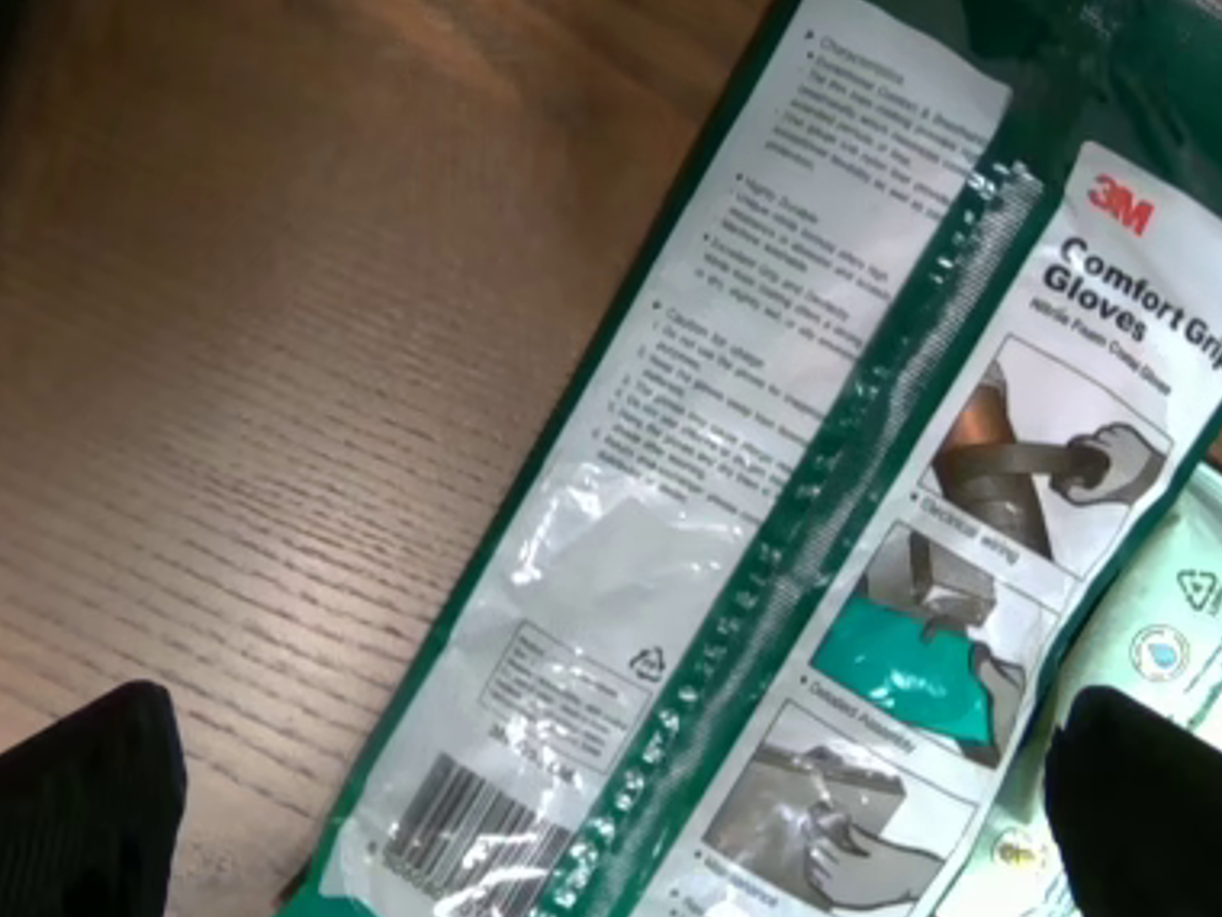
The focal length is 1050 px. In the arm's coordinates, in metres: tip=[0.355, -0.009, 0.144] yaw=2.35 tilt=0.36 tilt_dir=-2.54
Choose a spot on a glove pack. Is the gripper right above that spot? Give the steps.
Glove pack: pixel (924, 439)
Where the gripper would land: (562, 461)
Gap right in the image ≈ 0.079 m
Gap up in the image ≈ 0.006 m
Image right, in the arm's axes = (cos(yaw), sin(yaw)) = (cos(2.35), sin(2.35)) = (-0.703, 0.711)
Image up, in the arm's axes = (-sin(yaw), cos(yaw)) = (-0.711, -0.703)
Move = gap right * image right + gap up * image up = 0.079 * (-0.703, 0.711) + 0.006 * (-0.711, -0.703) = (-0.060, 0.052) m
Goal = tip + move = (0.355, -0.009) + (-0.060, 0.052) = (0.295, 0.043) m
Length of the move = sqrt((-0.060)^2 + 0.052^2) = 0.079 m
Lined up (within 0.02 m)? 0.079 >= 0.02, so no
